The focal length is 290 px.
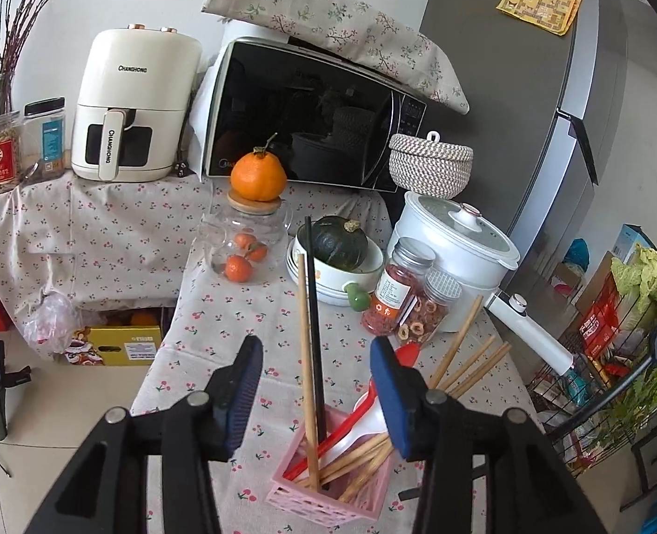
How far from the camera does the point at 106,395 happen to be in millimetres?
443

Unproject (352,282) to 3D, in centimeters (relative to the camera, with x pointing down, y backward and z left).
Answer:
(2.2, -41.5, -3.5)

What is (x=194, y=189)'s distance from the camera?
485 mm

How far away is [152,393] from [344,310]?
0.31m

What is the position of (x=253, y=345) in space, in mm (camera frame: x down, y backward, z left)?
(30, -105, 29)

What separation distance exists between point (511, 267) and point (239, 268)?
1.350 ft

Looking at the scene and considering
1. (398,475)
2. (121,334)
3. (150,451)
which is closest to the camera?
(150,451)

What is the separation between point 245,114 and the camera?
41.1cm

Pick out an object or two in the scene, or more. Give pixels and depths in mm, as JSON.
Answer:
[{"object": "spoons", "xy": [365, 426], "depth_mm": 189}]

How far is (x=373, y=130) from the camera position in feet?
1.82

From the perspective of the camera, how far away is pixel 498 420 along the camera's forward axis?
0.221 feet

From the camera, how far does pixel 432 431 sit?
0.07 m

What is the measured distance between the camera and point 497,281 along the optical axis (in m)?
0.41

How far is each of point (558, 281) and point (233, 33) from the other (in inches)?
110.52

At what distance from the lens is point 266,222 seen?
0.42 meters

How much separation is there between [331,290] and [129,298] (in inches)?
16.57

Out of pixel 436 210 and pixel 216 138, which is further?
pixel 436 210

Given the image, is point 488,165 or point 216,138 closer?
point 216,138
